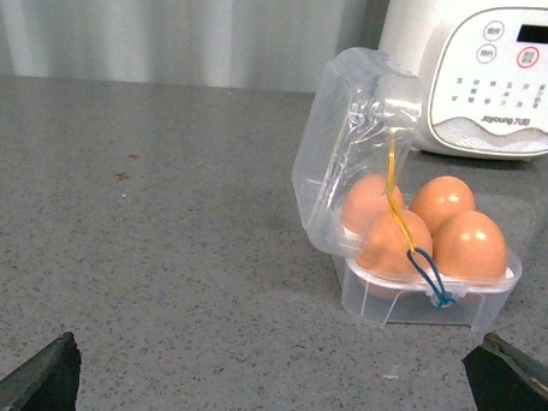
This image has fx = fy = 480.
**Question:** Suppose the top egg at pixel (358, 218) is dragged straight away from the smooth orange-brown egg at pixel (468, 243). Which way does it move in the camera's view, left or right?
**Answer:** Left.

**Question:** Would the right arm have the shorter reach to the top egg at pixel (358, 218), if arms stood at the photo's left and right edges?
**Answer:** Yes.

